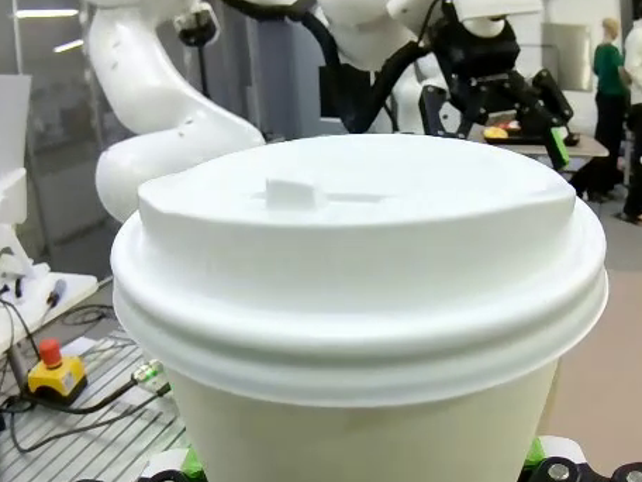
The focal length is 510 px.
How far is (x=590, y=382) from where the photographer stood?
465 mm

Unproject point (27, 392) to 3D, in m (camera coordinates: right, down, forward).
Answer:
(-0.506, 0.251, 0.752)

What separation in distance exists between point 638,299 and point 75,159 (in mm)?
3670

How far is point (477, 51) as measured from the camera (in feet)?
1.418

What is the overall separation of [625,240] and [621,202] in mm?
989

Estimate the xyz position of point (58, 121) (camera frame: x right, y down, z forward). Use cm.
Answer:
(-183.9, -84.8, 321.1)

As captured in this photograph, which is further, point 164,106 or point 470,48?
point 164,106

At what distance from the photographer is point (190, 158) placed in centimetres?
64.1

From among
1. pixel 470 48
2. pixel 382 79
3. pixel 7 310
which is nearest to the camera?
pixel 470 48

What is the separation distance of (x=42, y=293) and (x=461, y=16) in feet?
2.935

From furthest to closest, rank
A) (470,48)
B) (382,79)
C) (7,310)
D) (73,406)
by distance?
1. (7,310)
2. (73,406)
3. (382,79)
4. (470,48)

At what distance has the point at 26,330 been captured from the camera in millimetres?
796

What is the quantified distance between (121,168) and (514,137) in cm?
163.3

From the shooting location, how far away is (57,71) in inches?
121.61

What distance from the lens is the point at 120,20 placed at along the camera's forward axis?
651mm

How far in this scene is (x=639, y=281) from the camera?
26.50 inches

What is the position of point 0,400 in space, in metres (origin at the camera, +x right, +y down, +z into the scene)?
(-0.601, 0.287, 0.791)

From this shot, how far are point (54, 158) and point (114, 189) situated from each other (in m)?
3.153

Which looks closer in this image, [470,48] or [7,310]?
[470,48]

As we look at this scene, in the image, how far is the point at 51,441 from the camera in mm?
656

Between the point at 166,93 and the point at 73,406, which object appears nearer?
the point at 166,93

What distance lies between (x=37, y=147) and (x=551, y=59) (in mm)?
5400

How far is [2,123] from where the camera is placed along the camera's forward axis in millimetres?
954
